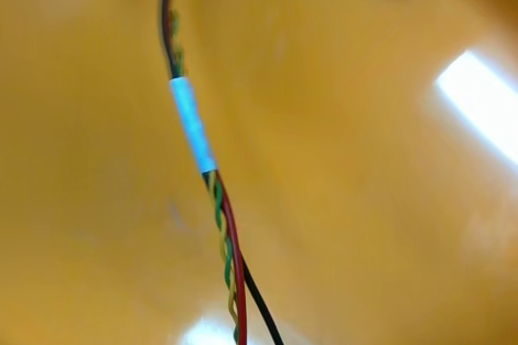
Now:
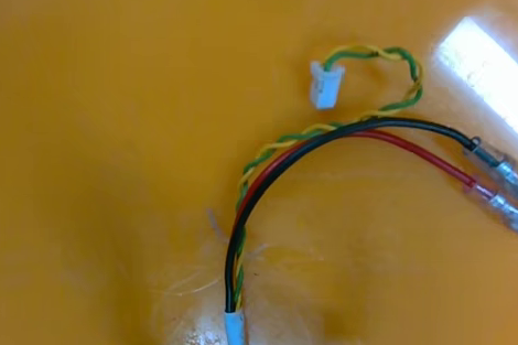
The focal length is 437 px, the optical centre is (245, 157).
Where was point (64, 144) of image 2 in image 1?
[83, 145]
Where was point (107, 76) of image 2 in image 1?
[112, 106]
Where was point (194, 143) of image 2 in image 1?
[163, 153]
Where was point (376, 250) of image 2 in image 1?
[279, 235]
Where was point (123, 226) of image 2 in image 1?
[116, 200]
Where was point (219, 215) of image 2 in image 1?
[177, 200]
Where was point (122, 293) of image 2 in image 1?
[112, 245]
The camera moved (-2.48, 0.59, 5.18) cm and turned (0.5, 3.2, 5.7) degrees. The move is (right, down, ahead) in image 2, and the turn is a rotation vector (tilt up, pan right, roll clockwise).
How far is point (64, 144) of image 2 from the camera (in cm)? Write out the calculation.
Match in image 1: (83, 145)
Lens distortion: small
Without the rotation = (83, 145) rotated by (-0.5, -3.2, -5.7) degrees = (54, 166)
Parallax in y = 166 - 144 = 22 px
Pixels from centre = 166 - 157 = 9 px
Depth = (focal length * move down - pixels from centre * move ahead) / parallax = (437 * 0.59 - 9 * 5.18) / 22 = (257.83 - 46.62) / 22 = 211.21 / 22 = 9.6 cm
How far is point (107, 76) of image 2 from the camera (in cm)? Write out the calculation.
Match in image 1: (112, 106)
Lens distortion: small
Without the rotation = (112, 106) rotated by (-0.5, -3.2, -5.7) degrees = (81, 124)
Parallax in y = 124 - 76 = 48 px
Pixels from centre = 124 - 157 = -33 px
Depth = (focal length * move down - pixels from centre * move ahead) / parallax = (437 * 0.59 - (-33) * 5.18) / 48 = (257.83 - (-170.94)) / 48 = 428.77 / 48 = 8.9 cm
